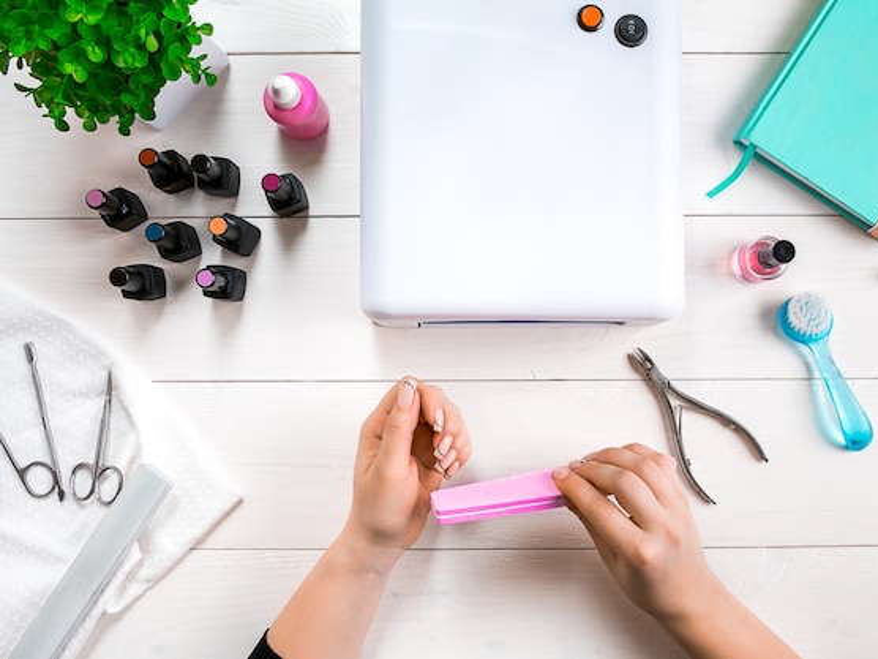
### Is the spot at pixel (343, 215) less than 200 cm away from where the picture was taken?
yes

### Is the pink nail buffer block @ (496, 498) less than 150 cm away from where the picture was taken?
yes

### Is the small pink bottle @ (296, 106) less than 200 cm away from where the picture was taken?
yes

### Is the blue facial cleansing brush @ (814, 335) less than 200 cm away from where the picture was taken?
yes

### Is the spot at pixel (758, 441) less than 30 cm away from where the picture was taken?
no

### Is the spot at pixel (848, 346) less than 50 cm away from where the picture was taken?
no

